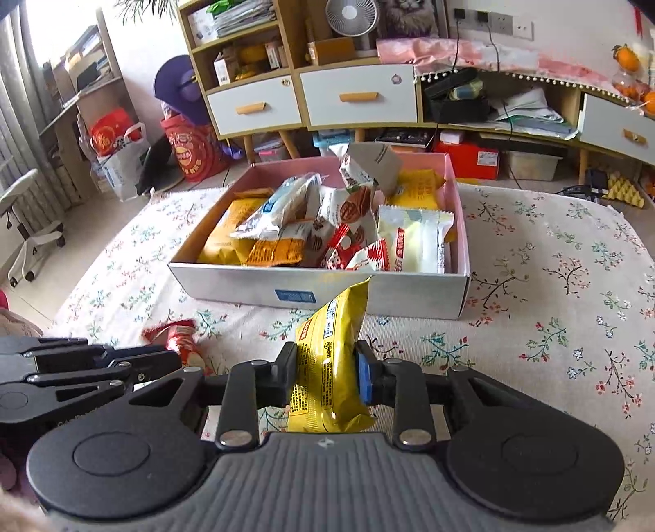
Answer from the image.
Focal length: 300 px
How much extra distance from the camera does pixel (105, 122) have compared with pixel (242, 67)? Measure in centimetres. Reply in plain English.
18.1 cm farther.

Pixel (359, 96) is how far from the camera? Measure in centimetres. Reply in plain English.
Estimated at 82.9 cm.

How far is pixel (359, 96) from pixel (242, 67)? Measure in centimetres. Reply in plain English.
About 49.9 cm.

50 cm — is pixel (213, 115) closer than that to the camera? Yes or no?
No

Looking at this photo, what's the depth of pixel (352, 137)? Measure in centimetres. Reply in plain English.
It's 100.7 cm away.

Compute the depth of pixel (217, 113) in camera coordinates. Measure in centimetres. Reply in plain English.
Looks like 100.5 cm.

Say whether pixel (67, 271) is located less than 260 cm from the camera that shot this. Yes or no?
Yes

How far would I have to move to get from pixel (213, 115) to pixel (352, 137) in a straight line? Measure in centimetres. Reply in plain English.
approx 54.9 cm

